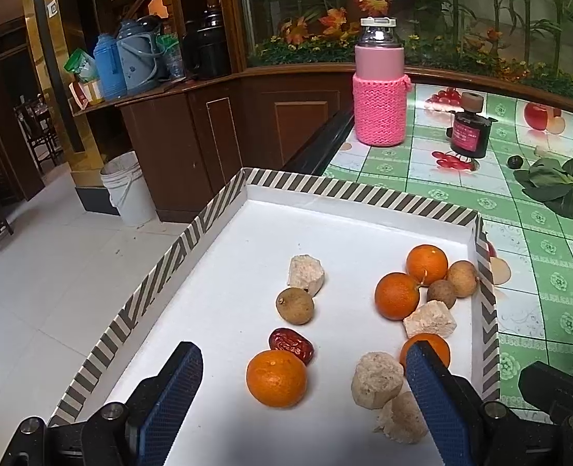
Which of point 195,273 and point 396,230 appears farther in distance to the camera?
point 396,230

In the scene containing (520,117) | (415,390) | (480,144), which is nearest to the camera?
(415,390)

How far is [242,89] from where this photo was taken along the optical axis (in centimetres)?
129.2

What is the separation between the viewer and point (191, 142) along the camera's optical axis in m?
1.351

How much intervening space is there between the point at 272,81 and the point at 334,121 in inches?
32.97

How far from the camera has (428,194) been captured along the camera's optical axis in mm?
329

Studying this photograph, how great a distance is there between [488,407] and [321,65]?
127.7 cm

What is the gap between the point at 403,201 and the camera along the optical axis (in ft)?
0.850

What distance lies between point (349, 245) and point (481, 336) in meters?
0.130

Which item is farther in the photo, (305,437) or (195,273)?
(195,273)

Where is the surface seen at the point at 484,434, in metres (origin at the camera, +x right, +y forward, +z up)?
(0.050, 0.057, -0.050)

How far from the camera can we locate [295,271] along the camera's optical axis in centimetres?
21.6

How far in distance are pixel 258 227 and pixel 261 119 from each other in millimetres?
1194

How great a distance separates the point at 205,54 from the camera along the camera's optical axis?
1.172 metres

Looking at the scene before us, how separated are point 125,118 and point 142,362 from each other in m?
1.510

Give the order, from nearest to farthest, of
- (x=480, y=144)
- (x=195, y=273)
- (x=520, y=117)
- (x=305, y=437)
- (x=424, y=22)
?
(x=305, y=437) → (x=195, y=273) → (x=480, y=144) → (x=520, y=117) → (x=424, y=22)

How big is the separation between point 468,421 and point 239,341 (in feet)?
0.524

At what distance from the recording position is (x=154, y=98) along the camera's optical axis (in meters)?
1.241

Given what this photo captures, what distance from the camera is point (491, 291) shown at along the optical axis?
174 millimetres

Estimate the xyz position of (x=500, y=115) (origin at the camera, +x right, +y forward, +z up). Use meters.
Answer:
(0.380, 0.455, 0.223)

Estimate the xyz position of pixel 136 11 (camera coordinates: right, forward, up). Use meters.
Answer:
(-0.890, 1.392, 1.316)

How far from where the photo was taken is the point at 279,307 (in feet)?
0.650

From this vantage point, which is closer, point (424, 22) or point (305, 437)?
point (305, 437)
